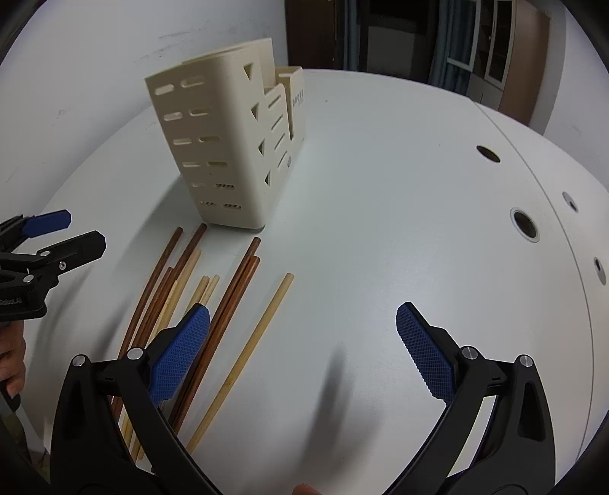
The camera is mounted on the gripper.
### I'd like the distance from the camera to the spot at (172, 92). A rough figure will do.
Looks like 11cm.

### Which is farther away in this picture, the spot at (405, 112) or the spot at (383, 180)?
The farther one is the spot at (405, 112).

### In this photo, does the spot at (163, 91) lie less than 5cm from the point the shot was taken from?
no

### Is the spot at (281, 336) less than 40cm away from where the picture was taken?
yes

### Judging from the image, how far is the spot at (359, 59) from the spot at (405, 112)? A rough figure will do.
I'd say 289cm.

### How far back from the lens is the spot at (489, 230)? A rough figure will do.
The spot at (489, 230) sits about 22cm away.

### Camera distance of the spot at (359, 59)? A rough figure will do.
Approximately 232cm.

